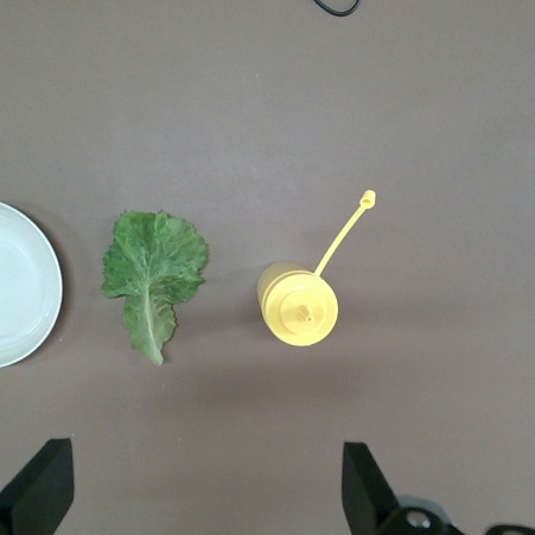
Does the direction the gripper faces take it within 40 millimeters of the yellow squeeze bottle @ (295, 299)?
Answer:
No
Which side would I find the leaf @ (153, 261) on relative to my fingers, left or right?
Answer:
left
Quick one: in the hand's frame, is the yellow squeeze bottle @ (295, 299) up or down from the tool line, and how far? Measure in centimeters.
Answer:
up 2.4
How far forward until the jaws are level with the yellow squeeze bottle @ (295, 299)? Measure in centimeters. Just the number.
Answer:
21.7
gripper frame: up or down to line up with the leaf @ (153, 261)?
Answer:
up
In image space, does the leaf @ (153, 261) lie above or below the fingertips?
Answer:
Above
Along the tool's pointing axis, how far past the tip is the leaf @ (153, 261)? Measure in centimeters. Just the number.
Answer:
37.3
